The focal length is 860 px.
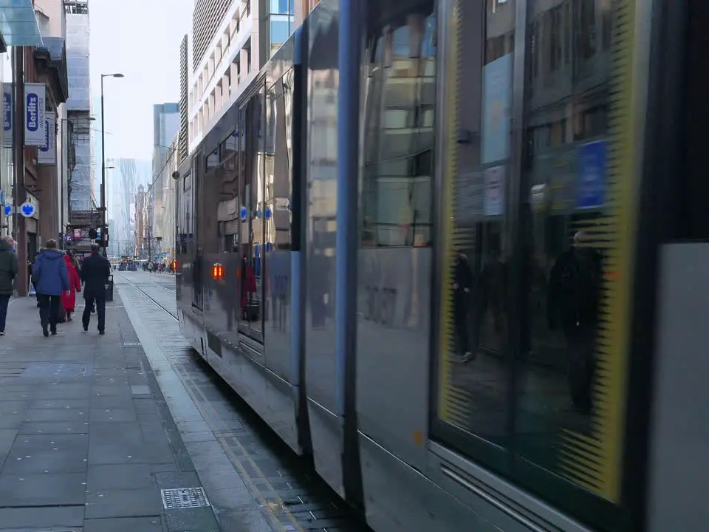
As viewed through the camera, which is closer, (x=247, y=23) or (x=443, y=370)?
(x=443, y=370)

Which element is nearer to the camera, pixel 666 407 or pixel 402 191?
pixel 666 407

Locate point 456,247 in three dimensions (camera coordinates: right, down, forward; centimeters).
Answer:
(38, -7, 326)

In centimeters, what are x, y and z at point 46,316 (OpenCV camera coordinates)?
(-566, 93, 1568)

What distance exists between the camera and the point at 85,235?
2849 inches

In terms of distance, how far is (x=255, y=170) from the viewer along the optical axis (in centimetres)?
695

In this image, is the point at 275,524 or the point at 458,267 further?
the point at 275,524

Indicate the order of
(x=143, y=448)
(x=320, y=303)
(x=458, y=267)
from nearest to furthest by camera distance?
(x=458, y=267), (x=320, y=303), (x=143, y=448)

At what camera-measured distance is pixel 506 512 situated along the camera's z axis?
2803mm

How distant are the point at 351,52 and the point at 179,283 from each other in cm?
925

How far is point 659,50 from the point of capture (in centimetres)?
209

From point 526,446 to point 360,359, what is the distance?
171cm

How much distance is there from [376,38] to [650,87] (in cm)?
226

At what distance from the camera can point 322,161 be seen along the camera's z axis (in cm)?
500

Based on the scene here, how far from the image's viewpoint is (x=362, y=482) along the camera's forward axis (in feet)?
14.3

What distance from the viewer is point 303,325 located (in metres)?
5.40

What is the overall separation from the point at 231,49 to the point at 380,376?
54821mm

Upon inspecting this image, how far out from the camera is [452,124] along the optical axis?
3335 mm

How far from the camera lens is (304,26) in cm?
549

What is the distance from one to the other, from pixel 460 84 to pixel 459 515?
1.60 m

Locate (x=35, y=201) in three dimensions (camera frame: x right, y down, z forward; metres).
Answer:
(-15.05, -3.04, 40.25)

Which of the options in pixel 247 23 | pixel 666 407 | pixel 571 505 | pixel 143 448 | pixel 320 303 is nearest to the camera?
pixel 666 407

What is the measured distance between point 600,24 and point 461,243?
1.07 m
